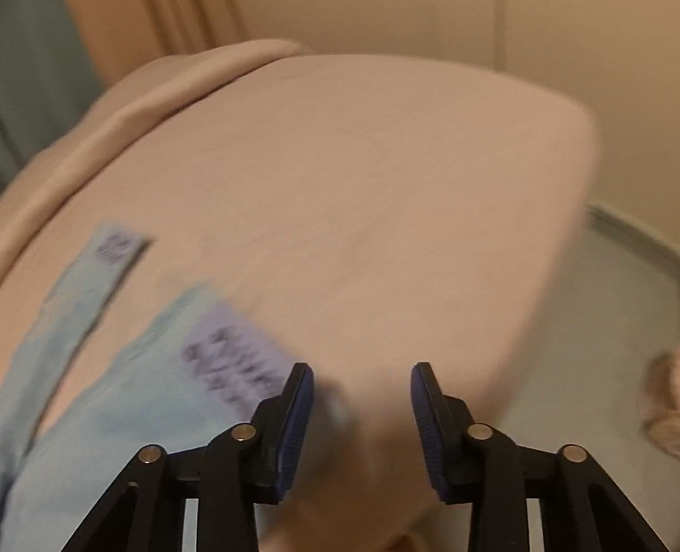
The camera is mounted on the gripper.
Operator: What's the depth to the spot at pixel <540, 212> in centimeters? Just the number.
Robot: 17.9
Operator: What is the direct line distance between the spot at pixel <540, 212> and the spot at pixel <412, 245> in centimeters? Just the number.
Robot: 9.2
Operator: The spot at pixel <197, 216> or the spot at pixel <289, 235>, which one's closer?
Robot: spot at pixel <289, 235>
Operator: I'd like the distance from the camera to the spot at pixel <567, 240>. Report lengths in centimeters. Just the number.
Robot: 17.6
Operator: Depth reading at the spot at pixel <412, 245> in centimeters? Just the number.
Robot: 17.8
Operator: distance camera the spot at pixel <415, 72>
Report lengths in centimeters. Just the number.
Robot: 35.9
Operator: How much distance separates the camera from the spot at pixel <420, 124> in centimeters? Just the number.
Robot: 26.3
